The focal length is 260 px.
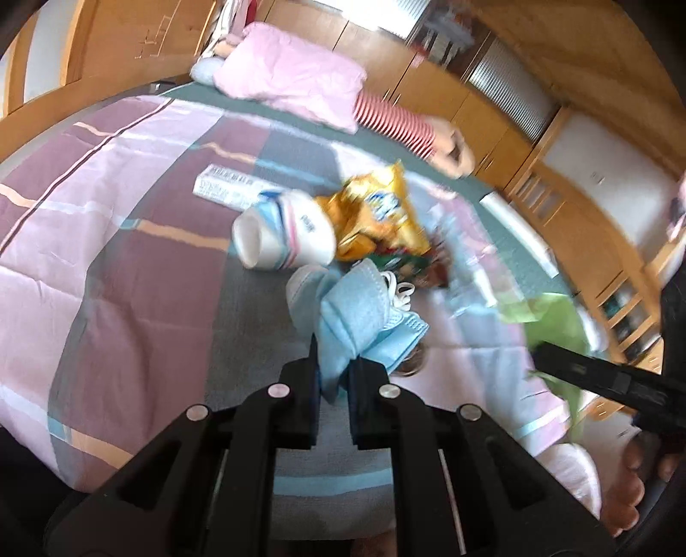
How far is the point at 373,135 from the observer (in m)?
0.881

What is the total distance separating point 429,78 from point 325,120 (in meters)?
0.888

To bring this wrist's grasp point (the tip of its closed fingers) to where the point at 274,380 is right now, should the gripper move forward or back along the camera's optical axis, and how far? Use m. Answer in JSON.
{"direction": "forward", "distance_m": 0.051}

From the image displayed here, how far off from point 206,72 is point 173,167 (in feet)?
2.090

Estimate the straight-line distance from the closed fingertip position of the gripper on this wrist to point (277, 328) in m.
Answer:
0.094

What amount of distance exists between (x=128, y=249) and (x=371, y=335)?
0.226 meters

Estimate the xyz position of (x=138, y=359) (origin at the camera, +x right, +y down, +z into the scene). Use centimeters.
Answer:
(-13.6, 5.9, 14.1)

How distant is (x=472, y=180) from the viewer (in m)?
1.261

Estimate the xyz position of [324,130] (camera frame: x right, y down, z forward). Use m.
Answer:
(-0.022, -0.419, 0.677)

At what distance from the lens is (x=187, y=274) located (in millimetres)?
206

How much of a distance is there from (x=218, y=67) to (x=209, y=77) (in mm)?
45

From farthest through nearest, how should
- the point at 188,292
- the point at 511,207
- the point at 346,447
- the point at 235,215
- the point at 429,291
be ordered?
the point at 511,207, the point at 429,291, the point at 235,215, the point at 188,292, the point at 346,447

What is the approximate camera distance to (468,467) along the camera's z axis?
0.044 metres

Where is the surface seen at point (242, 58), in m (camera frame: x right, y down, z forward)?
(-0.277, -0.664, 0.566)

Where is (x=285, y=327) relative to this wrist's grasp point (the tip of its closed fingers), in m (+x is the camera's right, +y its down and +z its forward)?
(-0.039, 0.009, 0.086)

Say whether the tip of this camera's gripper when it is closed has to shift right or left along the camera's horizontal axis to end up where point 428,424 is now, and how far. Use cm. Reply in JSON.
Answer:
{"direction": "right", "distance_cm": 2.6}

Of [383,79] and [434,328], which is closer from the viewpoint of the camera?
[434,328]

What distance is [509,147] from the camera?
132.2cm

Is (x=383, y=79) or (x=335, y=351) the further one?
(x=383, y=79)

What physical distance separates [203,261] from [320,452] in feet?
0.620

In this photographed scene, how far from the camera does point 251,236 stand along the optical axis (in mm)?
229

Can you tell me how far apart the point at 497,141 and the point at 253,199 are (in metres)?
1.733

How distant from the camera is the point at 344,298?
106 mm

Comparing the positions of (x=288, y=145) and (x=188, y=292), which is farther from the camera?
(x=288, y=145)

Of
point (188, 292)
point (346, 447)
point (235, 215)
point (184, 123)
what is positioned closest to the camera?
point (346, 447)

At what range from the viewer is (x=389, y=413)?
2.74 inches

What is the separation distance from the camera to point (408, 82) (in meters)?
1.089
